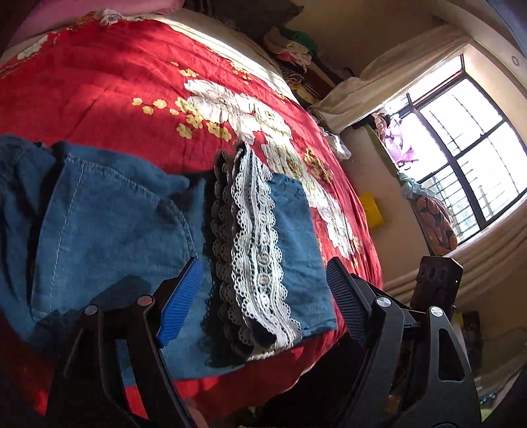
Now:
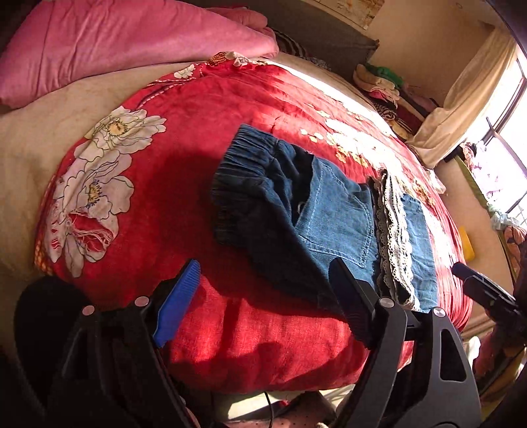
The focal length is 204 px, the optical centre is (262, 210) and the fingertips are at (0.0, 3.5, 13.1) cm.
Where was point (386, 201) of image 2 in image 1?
[238, 191]
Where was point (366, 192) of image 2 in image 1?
[193, 190]
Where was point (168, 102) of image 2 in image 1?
out of view
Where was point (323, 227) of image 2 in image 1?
[88, 281]
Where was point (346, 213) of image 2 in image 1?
[138, 243]
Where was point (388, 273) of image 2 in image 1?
[234, 304]
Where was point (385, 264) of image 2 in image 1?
[228, 292]
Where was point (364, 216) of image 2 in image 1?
[178, 238]
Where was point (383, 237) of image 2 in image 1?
[226, 251]
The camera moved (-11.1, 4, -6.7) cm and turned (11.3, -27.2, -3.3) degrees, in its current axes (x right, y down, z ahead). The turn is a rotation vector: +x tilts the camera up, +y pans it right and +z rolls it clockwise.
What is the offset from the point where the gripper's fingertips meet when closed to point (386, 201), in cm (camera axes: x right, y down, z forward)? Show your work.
Match in image 1: (238, 191)
Lens distortion: too large to triangulate
Estimated depth ≈ 24.0 cm
Right of the camera ≈ 16.9 cm
Down from the camera ≈ -1.2 cm
Offset = (right, down, depth) - fingertips = (16.9, -1.2, 24.0) - (0.0, 3.5, 13.1) = (16.9, -4.7, 10.9) cm
Is that point where the fingertips would close? no
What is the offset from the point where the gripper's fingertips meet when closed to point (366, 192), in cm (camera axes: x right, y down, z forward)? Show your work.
Match in image 1: (193, 190)
Lens distortion: too large to triangulate
Estimated depth ≈ 24.1 cm
Right of the camera ≈ 13.5 cm
Down from the camera ≈ -2.4 cm
Offset = (right, down, depth) - fingertips = (13.5, -2.4, 24.1) - (0.0, 3.5, 13.1) = (13.5, -5.9, 11.0) cm
Is that point where the fingertips would close? no
